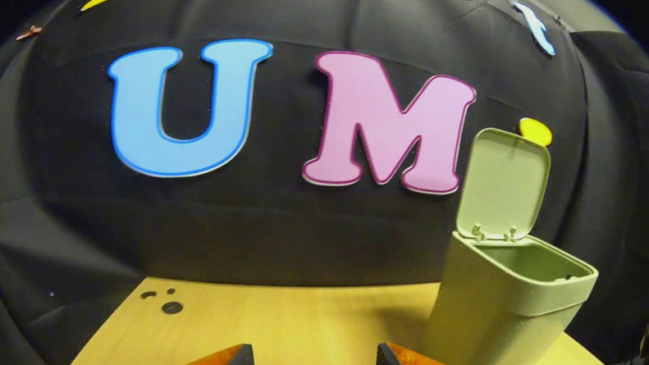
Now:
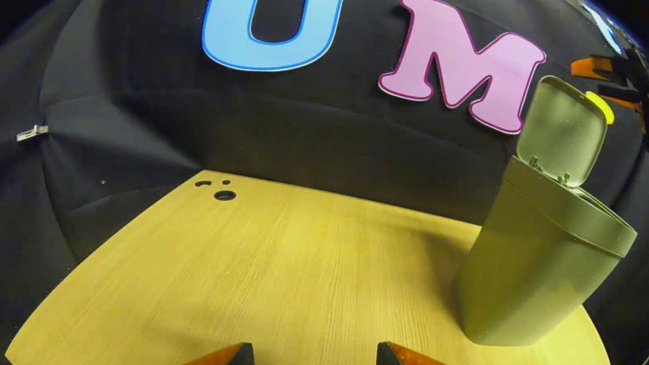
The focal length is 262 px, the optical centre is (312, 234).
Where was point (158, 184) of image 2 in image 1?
[107, 294]
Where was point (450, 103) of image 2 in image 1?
[381, 179]
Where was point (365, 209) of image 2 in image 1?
[315, 298]
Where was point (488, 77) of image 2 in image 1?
[417, 138]
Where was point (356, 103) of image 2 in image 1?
[283, 198]
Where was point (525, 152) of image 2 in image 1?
[466, 221]
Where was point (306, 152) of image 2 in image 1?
[242, 254]
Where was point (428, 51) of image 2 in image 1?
[351, 123]
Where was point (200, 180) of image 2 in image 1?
[145, 291]
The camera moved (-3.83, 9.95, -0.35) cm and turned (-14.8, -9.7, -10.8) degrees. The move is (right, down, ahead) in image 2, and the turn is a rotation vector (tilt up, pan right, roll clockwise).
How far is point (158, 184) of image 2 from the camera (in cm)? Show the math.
Match in image 1: (107, 294)
Lens distortion: too large to triangulate
Depth ≈ 68.6 cm
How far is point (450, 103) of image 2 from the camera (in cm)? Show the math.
Match in image 1: (381, 179)
Lens distortion: too large to triangulate
Depth ≈ 45.1 cm
